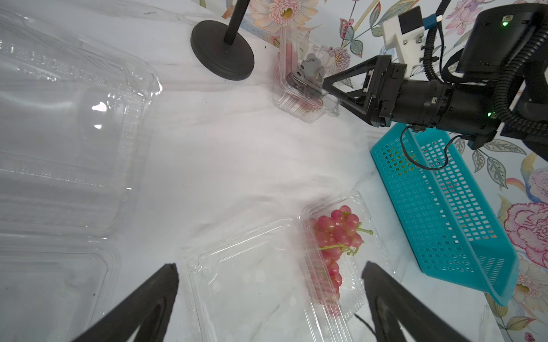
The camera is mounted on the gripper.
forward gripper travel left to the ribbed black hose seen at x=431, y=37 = 227 mm
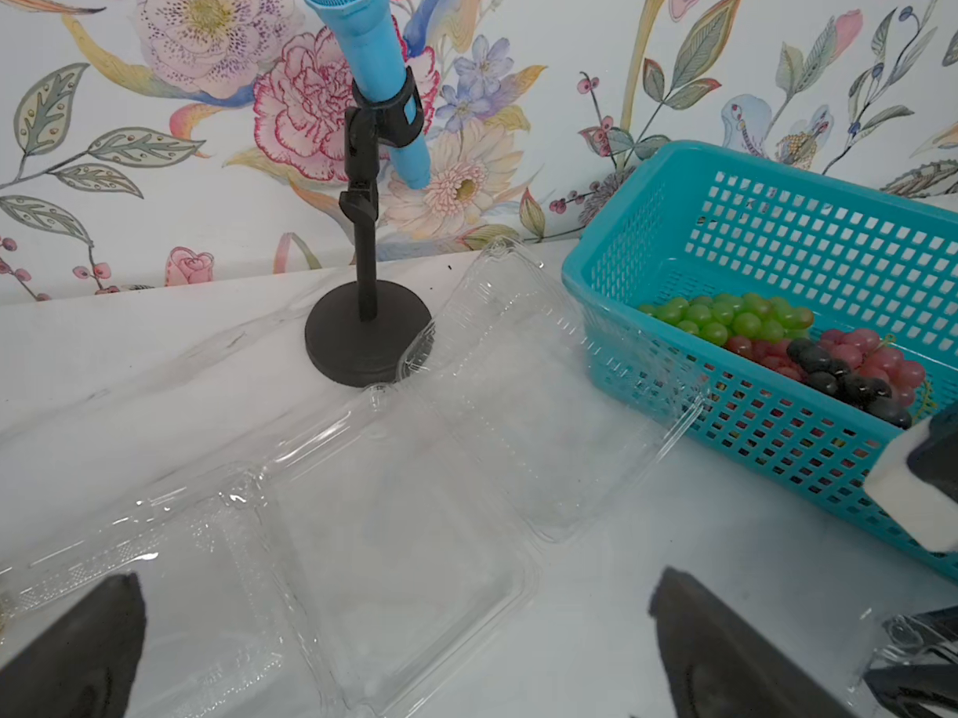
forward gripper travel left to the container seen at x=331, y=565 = 160 mm
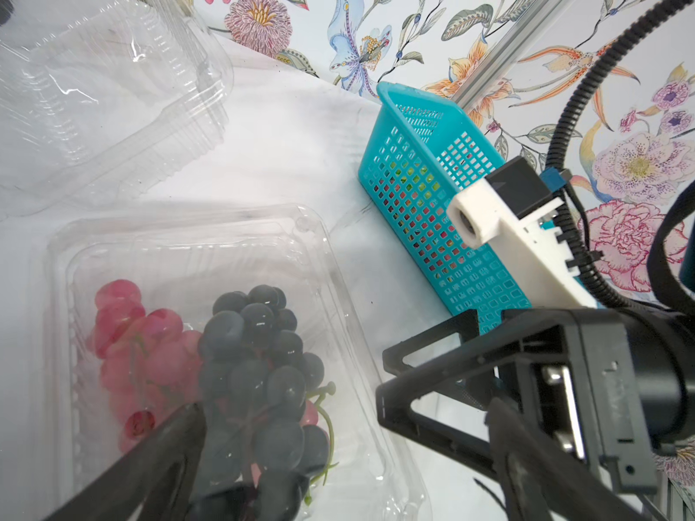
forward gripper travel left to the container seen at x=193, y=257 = 126 mm
